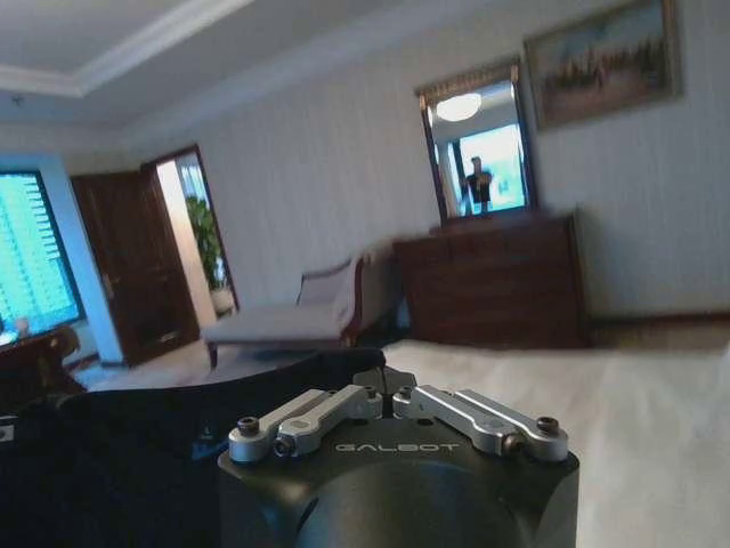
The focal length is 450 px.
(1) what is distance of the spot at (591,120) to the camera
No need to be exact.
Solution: 280cm.
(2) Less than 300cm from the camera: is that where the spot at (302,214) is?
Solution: No.
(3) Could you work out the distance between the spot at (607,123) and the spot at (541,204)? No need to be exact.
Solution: 62cm.
